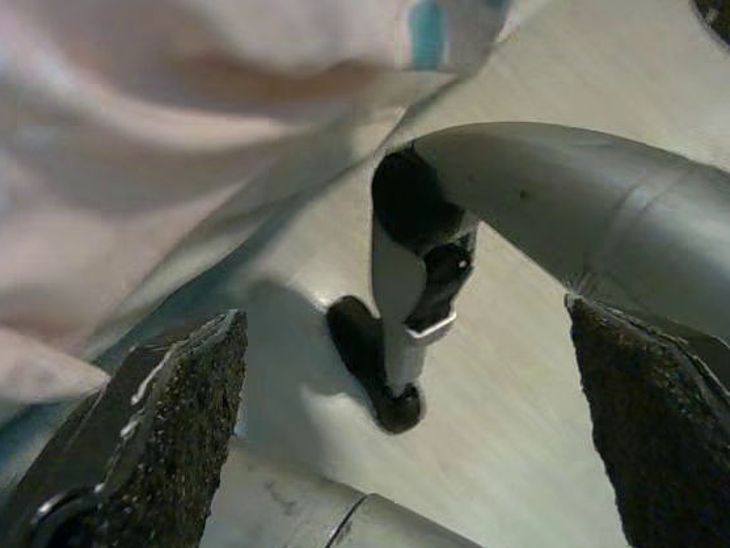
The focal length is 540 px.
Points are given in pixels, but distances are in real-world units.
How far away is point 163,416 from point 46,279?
0.17 m

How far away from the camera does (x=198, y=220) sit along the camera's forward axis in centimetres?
27.2

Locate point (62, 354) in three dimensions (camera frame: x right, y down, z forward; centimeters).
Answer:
(-14.1, 3.8, 24.4)

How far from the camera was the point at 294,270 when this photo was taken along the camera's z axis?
697 millimetres

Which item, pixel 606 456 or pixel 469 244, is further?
pixel 469 244

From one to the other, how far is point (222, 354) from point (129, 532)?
0.04m

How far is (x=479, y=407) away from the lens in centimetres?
69.8

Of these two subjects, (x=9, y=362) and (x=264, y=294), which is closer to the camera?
(x=9, y=362)

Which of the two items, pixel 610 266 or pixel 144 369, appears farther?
pixel 610 266

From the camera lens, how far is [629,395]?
0.09 m

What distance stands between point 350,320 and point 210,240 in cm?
38.7

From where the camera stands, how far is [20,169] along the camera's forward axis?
0.635 ft

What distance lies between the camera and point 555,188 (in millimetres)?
312

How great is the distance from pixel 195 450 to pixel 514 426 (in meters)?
0.69

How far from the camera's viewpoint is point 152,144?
0.711ft

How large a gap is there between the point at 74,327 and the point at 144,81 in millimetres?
116

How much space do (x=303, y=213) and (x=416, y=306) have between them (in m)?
0.29

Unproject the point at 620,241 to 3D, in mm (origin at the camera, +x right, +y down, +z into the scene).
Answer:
(133, -17, 277)

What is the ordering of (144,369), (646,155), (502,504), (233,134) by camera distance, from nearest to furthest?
(144,369) < (233,134) < (646,155) < (502,504)

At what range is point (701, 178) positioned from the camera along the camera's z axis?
268 mm

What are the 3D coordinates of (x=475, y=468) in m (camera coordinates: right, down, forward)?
(0.138, 0.245, 0.669)

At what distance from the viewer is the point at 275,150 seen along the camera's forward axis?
0.926 ft

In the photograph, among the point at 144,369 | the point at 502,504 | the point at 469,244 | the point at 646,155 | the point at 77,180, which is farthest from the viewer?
the point at 502,504
